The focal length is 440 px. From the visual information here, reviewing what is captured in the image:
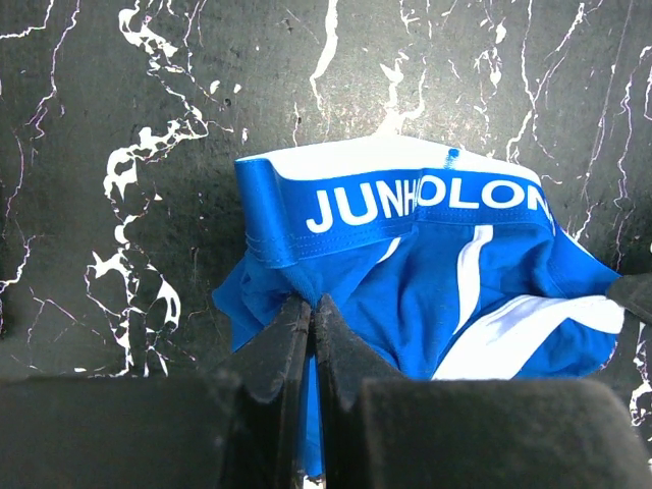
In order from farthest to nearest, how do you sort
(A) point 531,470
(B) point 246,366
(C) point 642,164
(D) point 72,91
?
(C) point 642,164, (D) point 72,91, (B) point 246,366, (A) point 531,470

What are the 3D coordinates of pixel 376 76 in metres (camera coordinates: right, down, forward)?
(0.027, -0.089, 0.234)

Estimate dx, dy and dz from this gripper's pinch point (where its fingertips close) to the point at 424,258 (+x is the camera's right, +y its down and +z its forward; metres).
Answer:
(0.055, -0.012, 0.075)

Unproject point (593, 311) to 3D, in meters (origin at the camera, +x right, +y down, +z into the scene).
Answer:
(0.146, 0.036, 0.240)

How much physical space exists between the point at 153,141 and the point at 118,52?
4.6 centimetres

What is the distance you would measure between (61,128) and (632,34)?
1.020 ft

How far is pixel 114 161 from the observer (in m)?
0.23

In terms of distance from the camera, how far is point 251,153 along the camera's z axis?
23.4cm

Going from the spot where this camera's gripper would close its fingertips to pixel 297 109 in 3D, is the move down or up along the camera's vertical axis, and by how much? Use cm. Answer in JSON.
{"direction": "up", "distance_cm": 9.0}

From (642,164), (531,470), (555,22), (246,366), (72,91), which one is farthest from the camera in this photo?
(642,164)

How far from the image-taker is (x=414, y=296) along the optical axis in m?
0.22

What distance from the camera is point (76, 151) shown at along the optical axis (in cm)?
22.4

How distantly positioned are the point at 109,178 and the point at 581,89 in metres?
0.26

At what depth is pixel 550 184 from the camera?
10.09 inches

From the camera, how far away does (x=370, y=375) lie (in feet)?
0.26

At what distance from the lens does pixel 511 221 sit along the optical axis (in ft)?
0.74

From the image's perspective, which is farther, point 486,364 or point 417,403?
point 486,364

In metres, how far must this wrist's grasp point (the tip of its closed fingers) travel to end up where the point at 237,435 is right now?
0.11

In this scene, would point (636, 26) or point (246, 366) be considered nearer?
point (246, 366)

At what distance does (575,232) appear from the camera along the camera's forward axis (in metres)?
0.26

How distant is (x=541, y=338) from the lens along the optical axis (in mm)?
236

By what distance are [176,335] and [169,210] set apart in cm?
7.1

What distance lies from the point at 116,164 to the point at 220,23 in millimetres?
89

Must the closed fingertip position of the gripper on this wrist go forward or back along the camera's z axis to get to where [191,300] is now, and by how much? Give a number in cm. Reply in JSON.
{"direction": "forward", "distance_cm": 9.6}

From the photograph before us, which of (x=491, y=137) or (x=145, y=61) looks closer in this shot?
(x=145, y=61)

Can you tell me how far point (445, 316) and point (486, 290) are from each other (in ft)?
0.13

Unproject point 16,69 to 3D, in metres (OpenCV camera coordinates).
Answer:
(-0.153, -0.087, 0.214)
